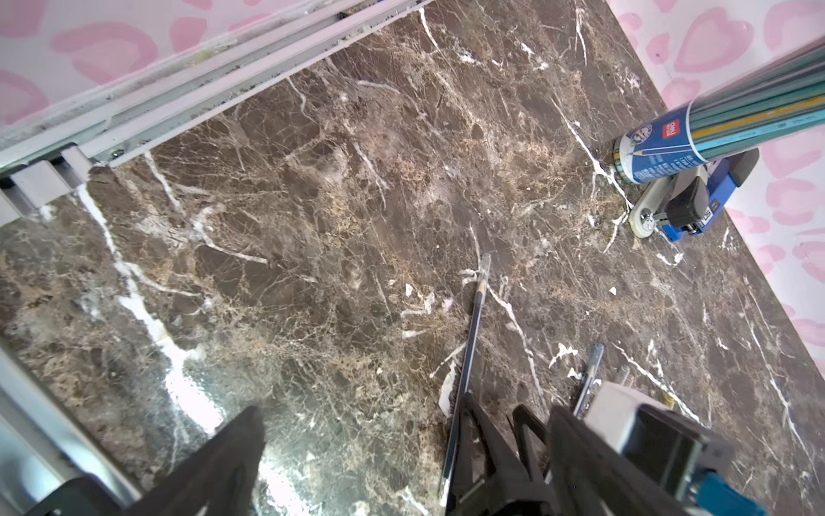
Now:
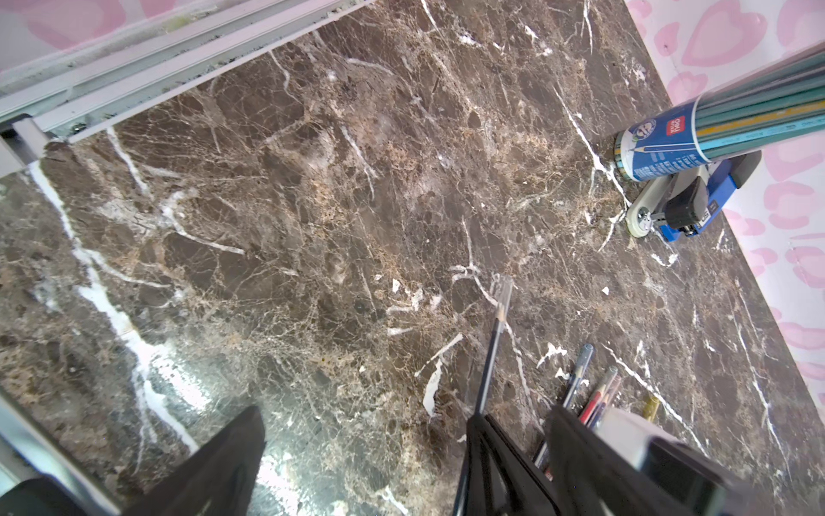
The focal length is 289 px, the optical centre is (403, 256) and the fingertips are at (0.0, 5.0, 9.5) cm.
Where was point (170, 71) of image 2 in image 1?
[198, 99]
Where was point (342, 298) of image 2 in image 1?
[359, 303]
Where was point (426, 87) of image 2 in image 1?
[430, 103]
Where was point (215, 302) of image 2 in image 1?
[242, 309]
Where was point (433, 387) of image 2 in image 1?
[448, 388]
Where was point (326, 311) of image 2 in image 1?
[344, 316]
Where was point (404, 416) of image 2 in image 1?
[421, 417]
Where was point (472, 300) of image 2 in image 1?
[482, 302]
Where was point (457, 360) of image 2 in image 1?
[470, 361]
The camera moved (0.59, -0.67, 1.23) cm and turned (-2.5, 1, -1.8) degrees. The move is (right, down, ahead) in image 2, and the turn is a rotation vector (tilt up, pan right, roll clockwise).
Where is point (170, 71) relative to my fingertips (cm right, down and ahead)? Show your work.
Match in image 1: (198, 99)
Lens distortion: small
With the camera's turn undone = (198, 99) rotated by (2.5, -1, 1.8) degrees = (190, 73)
Disparity in x = 190 - 170 = 20 px
Pixels from centre = 190 - 403 = -213 px
Depth = (focal length * move right - pixels from centre * move ahead) / disparity = (289 * 0.59 - (-213) * 1.23) / 20 = (170.51 - (-261.99)) / 20 = 432.5 / 20 = 21.6 cm
Right of the camera: about -17.4 cm
Down from the camera: about -13.0 cm
From the fingertips = (right, down, depth) - fingertips = (-17.4, -13.0, 21.6) - (0.0, 5.0, 9.5) = (-17.4, -18.0, 12.1) cm
Between the fingers? no
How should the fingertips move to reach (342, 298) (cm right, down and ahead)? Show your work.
Match in image 1: (359, 303)
Lens distortion: small, but non-square pixels can throw off triangulation
Estimated depth: about 22.9 cm
Right of the camera: about -4.8 cm
Down from the camera: about 3.1 cm
From the fingertips = (right, down, depth) - fingertips = (-4.8, 3.1, 22.9) - (0.0, 5.0, 9.5) = (-4.8, -1.9, 13.4) cm
Between the fingers? no
